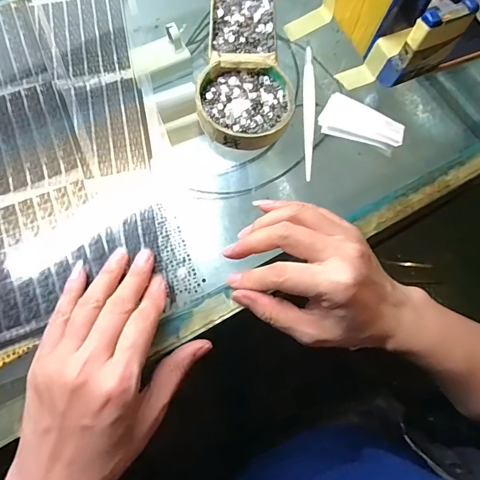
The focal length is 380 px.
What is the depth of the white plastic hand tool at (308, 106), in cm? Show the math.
Edges: (309, 46), (308, 182)
True size across the line of sight ≈ 11.9 cm
Size in the image = √((309 − 308)² + (182 − 46)²) = 136 px
Depth = focal length × true size / size in the image = 380 × 11.9 / 136 = 33.2 cm
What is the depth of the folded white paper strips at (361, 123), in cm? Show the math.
Edges: (323, 109), (400, 146)
True size across the line of sight ≈ 7.4 cm
Size in the image = √((400 − 323)² + (146 − 109)²) = 85 px
Depth = focal length × true size / size in the image = 380 × 7.4 / 85 = 33.1 cm
